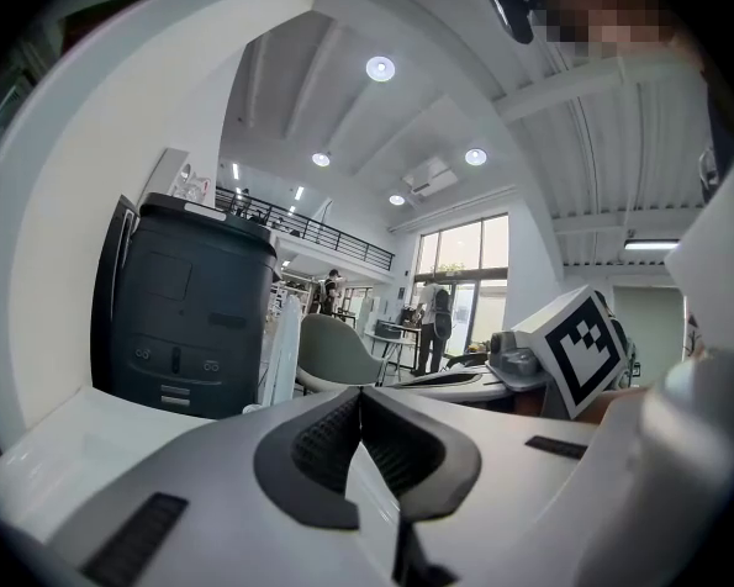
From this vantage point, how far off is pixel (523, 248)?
358.5 cm.
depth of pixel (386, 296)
695.9 cm.
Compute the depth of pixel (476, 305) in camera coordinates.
469.9 cm.
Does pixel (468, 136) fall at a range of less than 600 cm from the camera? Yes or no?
Yes.
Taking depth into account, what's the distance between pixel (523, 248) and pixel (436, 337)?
320.9 cm.
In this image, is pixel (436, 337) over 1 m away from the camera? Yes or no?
Yes.
